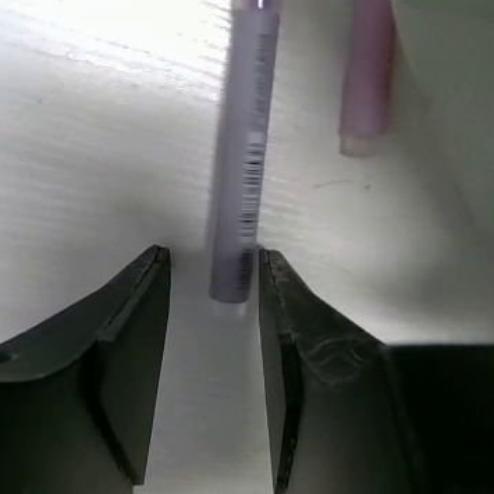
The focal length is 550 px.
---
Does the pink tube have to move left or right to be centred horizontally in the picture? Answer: left
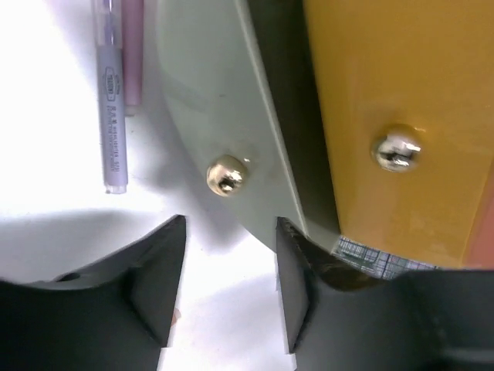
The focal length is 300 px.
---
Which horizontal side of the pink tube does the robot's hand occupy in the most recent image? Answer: right
